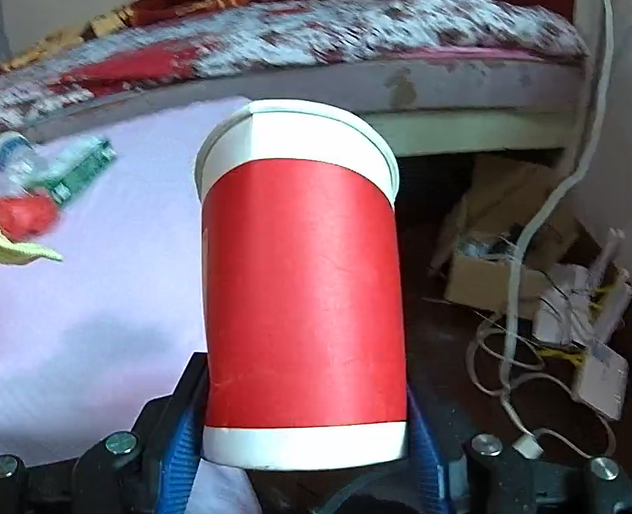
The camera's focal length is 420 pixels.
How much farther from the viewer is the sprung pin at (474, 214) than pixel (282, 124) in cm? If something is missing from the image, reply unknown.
unknown
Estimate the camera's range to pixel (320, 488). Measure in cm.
58.4
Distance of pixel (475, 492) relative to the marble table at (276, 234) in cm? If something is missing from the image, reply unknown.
unknown
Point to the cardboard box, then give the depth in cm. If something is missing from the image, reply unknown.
(493, 276), 77.2 cm
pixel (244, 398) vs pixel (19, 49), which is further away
pixel (19, 49)
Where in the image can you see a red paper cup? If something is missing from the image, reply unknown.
(303, 289)
